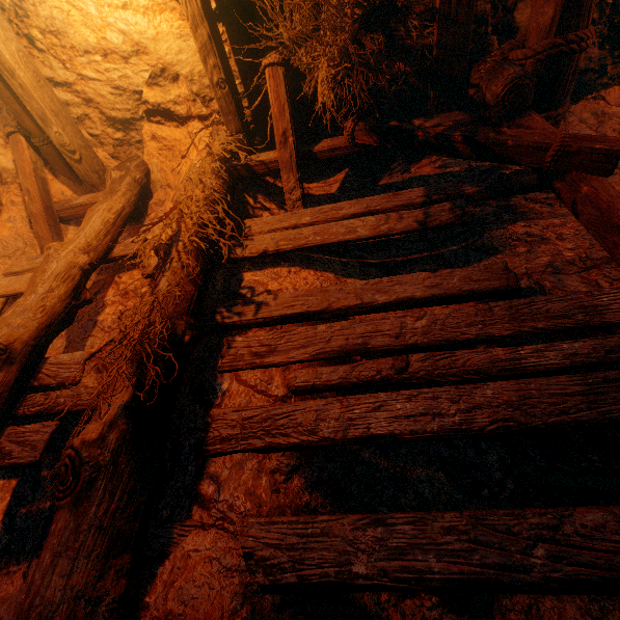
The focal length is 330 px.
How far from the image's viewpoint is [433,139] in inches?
97.4

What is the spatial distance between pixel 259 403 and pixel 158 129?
10.6 ft

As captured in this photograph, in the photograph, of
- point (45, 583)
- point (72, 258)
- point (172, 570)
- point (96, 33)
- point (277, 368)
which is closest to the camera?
point (45, 583)

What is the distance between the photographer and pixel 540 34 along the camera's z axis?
2332 millimetres

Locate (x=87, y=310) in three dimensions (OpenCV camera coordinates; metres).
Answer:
(-1.96, 0.00, 2.89)

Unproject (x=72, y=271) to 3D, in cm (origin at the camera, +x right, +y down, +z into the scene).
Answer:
(-186, -30, 255)

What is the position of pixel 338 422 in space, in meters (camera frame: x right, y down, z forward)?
(0.14, 0.56, 1.66)

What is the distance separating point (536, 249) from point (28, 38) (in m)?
4.62

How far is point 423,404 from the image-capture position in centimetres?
163

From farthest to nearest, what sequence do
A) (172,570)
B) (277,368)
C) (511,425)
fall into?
(277,368)
(511,425)
(172,570)

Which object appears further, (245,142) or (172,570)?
(245,142)

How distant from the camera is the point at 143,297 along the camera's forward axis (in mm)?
2111

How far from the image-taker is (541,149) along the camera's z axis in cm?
211

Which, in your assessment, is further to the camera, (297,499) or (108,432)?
(297,499)

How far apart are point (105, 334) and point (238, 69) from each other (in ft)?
8.93

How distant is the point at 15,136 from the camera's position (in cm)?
320

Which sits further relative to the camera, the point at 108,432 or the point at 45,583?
the point at 108,432

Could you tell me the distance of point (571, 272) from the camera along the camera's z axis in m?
2.21

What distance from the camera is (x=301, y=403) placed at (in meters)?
1.76

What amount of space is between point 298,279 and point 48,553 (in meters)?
1.95

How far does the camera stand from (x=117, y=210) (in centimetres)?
313

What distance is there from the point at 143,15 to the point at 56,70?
1.07 meters

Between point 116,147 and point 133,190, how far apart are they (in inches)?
26.1
